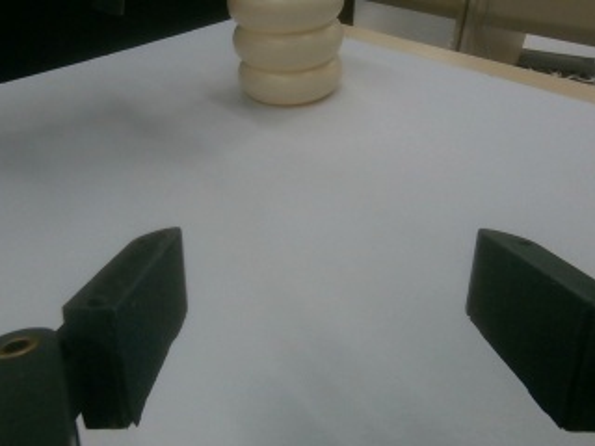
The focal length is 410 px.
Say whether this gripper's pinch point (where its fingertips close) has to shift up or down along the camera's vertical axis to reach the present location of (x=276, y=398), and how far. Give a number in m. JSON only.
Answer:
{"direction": "down", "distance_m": 0.070}

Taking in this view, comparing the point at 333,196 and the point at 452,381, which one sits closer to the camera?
the point at 452,381

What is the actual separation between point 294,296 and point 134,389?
14.9 cm

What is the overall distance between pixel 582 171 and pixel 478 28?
1713 millimetres

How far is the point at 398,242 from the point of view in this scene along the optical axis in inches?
9.51

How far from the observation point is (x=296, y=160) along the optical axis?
12.34 inches

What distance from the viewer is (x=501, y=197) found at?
268mm

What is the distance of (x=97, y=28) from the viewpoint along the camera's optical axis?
0.59 meters

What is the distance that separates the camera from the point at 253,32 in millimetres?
351

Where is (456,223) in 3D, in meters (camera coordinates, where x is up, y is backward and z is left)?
(-0.001, -0.252, -0.098)

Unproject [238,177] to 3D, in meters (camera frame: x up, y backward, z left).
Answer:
(0.034, -0.300, 0.044)

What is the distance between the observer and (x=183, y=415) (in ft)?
0.56

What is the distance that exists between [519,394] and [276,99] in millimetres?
303

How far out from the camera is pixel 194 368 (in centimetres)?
18.7

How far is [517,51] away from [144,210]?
231.5 cm

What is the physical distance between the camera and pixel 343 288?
0.715ft

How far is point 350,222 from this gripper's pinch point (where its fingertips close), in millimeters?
148

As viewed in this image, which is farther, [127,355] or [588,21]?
[588,21]

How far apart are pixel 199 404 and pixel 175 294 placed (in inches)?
4.16

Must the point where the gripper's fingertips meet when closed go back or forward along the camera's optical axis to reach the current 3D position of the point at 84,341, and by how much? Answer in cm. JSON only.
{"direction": "back", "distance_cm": 4.9}

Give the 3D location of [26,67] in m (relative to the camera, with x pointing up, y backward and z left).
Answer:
(0.220, -0.559, 0.383)

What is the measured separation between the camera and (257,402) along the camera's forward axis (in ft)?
0.57

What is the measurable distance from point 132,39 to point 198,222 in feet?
1.66

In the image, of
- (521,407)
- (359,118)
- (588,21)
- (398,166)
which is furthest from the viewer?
(588,21)

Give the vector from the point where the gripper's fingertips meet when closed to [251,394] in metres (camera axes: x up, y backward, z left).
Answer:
(-0.069, -0.064, 0.027)

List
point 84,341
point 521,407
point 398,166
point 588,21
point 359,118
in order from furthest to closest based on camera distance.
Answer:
1. point 588,21
2. point 359,118
3. point 398,166
4. point 521,407
5. point 84,341

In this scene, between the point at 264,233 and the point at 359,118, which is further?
the point at 359,118
